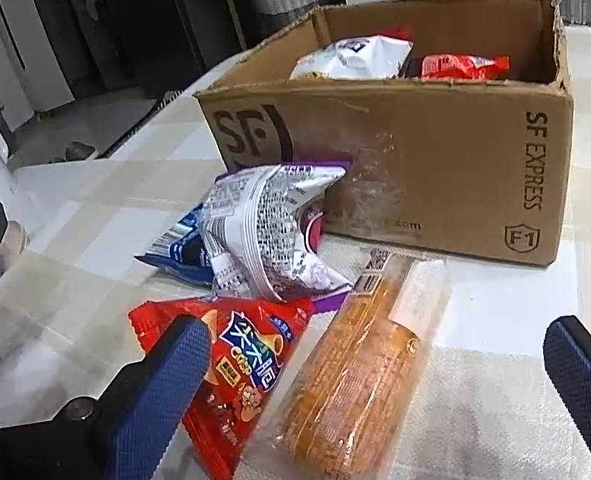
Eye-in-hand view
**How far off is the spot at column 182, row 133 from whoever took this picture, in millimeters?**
507 millimeters

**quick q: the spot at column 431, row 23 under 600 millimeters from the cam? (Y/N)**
Y

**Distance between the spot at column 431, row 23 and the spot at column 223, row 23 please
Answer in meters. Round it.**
2.03 meters

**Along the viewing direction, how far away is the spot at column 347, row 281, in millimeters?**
240 millimeters

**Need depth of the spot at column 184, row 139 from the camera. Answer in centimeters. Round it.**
49 centimeters

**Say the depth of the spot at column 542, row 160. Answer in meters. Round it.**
0.17 meters

